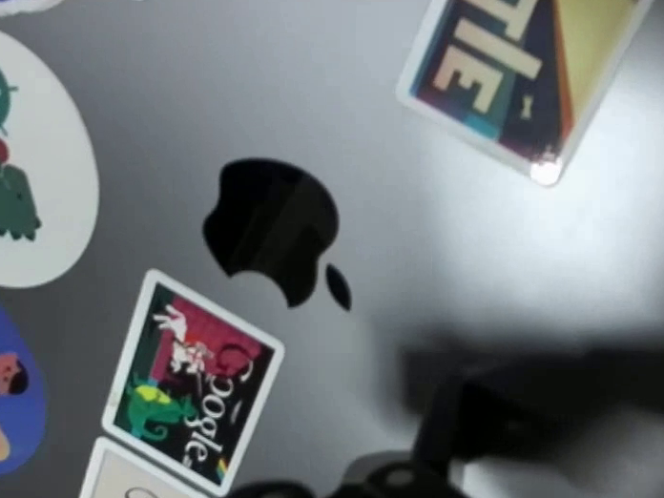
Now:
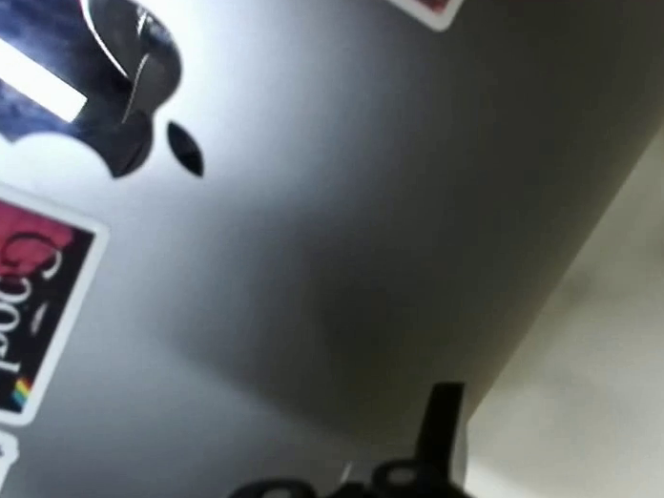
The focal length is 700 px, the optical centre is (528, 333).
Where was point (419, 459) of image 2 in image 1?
on the gripper
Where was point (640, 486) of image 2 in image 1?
out of view
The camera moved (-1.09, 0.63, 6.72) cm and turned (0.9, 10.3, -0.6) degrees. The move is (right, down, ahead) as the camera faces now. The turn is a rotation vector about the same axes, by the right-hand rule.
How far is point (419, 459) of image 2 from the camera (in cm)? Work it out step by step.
Match in image 1: it moves with the camera, so can't triangulate
Estimated depth ~ 12.3 cm
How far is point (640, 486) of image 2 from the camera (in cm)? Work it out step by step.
Match in image 1: out of view, so can't triangulate
Estimated depth ~ 25.1 cm
